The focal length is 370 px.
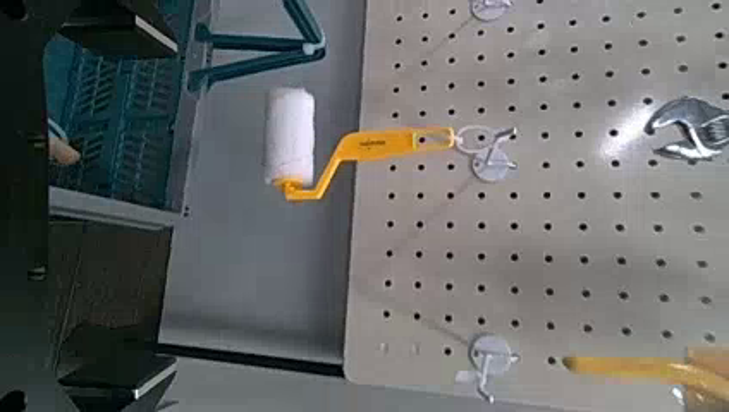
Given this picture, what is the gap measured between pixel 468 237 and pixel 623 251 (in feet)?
0.424

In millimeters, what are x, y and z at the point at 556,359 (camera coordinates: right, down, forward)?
(162, 129, 315)

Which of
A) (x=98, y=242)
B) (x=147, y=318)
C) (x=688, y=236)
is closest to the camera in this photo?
(x=688, y=236)

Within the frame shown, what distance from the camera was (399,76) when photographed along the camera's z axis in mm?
399

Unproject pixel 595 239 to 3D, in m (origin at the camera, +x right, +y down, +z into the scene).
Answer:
(0.201, 0.027, 0.323)

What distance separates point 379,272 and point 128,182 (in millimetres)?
236

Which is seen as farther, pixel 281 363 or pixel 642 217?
pixel 281 363

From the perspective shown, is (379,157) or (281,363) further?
(281,363)

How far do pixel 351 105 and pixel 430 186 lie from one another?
6.01 inches

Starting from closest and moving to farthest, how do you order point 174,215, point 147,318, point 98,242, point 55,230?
point 174,215 < point 55,230 < point 98,242 < point 147,318

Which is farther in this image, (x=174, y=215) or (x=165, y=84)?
(x=165, y=84)

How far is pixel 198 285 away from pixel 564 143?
439 millimetres

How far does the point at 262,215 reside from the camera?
453 millimetres

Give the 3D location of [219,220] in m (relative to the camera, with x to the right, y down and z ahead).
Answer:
(-0.185, 0.015, 0.468)

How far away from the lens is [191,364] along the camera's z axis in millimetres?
443

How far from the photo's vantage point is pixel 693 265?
0.993ft

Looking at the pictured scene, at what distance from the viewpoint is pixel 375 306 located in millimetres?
359

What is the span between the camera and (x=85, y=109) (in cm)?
34.3

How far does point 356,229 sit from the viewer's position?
0.379 metres

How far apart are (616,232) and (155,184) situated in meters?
0.394

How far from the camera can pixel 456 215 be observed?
1.170ft

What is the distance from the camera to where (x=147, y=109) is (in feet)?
1.065

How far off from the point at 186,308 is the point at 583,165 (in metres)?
0.468
